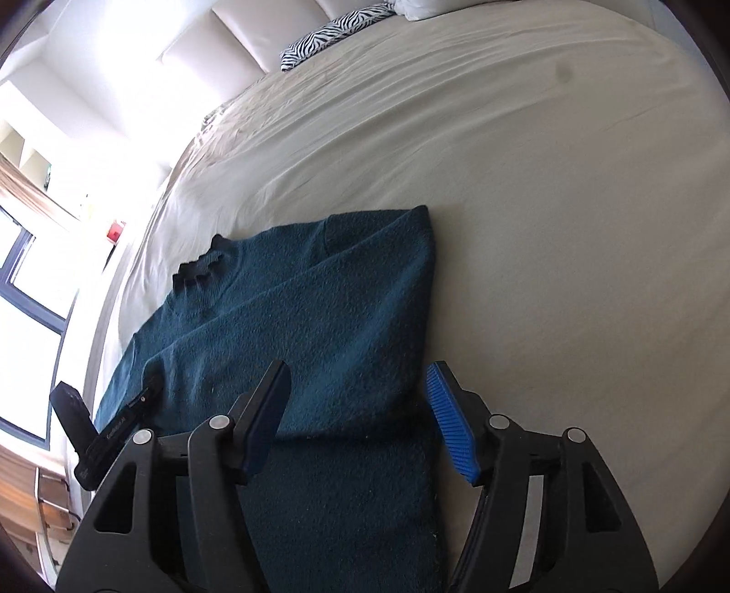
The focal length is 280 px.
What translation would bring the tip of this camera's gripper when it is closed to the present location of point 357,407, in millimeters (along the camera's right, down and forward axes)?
(0, 27, 15)

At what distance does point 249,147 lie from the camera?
1.695 feet

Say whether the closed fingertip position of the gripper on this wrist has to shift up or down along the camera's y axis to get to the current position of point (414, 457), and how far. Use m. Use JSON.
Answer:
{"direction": "down", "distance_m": 0.046}

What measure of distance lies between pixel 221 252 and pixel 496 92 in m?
0.36

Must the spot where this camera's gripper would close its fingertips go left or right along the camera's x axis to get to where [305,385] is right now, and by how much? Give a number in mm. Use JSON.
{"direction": "left", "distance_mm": 34}

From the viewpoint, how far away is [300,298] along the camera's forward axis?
21.1 centimetres

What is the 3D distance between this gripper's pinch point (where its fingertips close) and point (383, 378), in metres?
0.03

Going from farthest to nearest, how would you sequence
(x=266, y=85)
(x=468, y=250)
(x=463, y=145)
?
(x=266, y=85)
(x=463, y=145)
(x=468, y=250)

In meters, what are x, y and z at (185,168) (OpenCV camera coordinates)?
(-0.636, -0.457, 0.834)

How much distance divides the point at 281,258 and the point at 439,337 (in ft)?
0.52

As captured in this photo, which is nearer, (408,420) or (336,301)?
(408,420)

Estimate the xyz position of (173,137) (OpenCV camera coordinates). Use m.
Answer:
(-1.321, -1.105, 1.480)

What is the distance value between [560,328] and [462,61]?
1.244 ft

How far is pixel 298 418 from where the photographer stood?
0.16m

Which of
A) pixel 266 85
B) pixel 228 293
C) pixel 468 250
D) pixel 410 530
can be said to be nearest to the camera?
pixel 410 530

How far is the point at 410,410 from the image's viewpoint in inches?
5.22

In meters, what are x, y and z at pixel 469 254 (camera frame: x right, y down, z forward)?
(0.069, -0.023, 0.163)

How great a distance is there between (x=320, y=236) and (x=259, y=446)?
0.604 feet

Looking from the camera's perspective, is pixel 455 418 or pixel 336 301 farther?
pixel 336 301

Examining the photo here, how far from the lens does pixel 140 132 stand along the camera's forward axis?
4.448 ft

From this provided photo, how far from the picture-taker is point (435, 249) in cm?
17.7

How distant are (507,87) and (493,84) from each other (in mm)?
20

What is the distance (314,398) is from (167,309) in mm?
307

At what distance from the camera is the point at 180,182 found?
0.71m

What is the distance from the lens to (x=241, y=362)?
0.21 m

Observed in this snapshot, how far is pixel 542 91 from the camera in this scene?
18.1 cm

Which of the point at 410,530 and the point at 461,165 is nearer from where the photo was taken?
the point at 410,530
